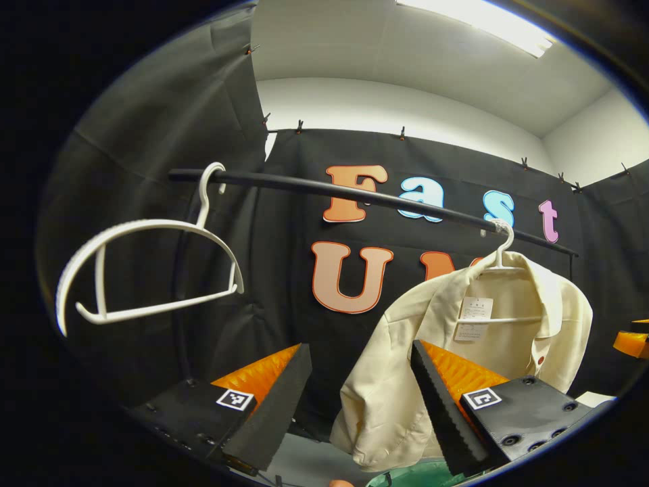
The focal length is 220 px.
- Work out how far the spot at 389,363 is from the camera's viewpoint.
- I'd estimate 0.302 m.
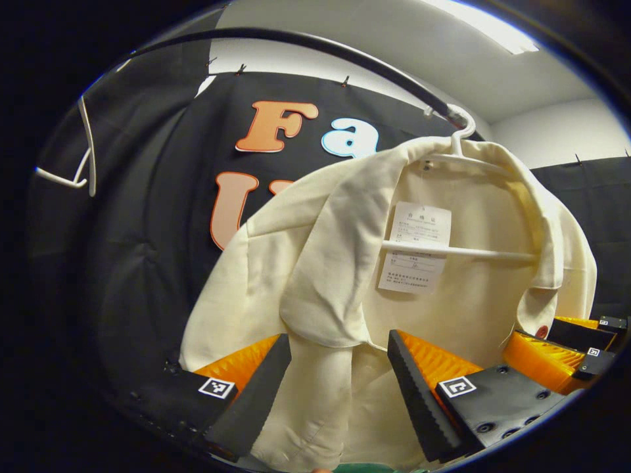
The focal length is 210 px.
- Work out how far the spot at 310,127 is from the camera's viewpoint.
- I'd estimate 0.679 m.
